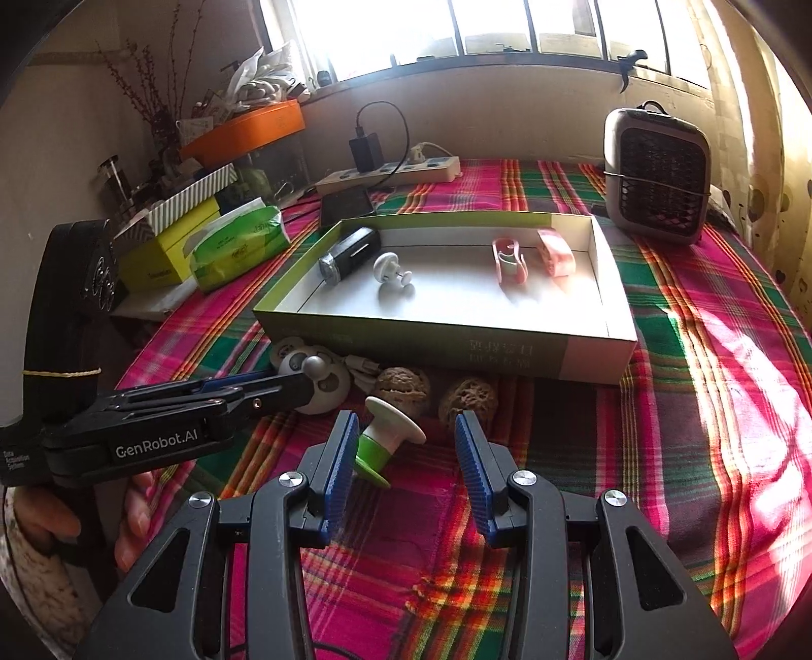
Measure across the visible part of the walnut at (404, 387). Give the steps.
True size ≈ 2.9 cm
Endpoints: (380, 373), (429, 402)
Size in pixels = √((429 − 380)² + (402 − 373)²) = 57 px
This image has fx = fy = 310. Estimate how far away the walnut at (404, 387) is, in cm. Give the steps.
Depth = focal length × true size / size in pixels = 310 × 2.9 / 57 = 15.8 cm
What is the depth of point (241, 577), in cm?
11.0
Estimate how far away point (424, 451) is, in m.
0.150
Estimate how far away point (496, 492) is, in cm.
7.3
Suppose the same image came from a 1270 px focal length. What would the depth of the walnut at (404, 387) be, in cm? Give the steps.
Depth = focal length × true size / size in pixels = 1270 × 2.9 / 57 = 64.6 cm
